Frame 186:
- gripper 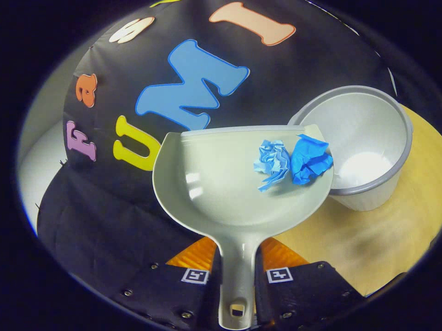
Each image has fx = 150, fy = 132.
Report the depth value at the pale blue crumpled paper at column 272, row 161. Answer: 15.4 cm
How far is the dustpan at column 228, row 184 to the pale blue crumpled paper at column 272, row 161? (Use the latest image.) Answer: 5.7 cm
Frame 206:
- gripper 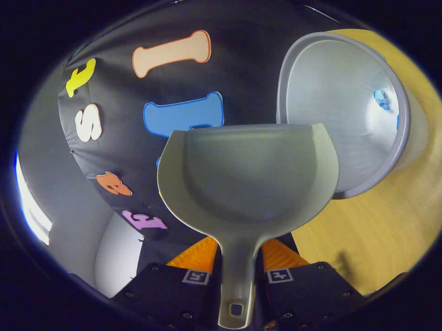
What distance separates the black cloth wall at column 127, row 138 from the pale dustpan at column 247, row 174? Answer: 74.1 cm
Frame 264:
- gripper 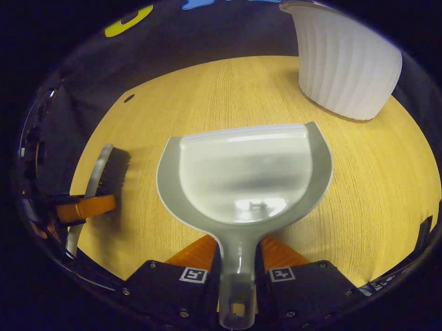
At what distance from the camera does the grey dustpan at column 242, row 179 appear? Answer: 16.5 cm
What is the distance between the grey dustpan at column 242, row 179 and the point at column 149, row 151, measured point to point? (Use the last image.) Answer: 18.3 cm
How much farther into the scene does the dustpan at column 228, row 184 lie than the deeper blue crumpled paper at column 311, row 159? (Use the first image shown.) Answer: 3.6 cm
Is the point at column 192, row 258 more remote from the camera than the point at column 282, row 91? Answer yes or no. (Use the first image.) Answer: no
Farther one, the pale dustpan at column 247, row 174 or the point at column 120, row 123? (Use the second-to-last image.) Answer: the point at column 120, row 123
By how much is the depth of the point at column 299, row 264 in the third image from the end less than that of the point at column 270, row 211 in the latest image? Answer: 7.4 cm
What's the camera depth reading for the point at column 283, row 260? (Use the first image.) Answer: 7.6 cm
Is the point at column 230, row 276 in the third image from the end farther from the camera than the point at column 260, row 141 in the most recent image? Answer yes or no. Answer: no
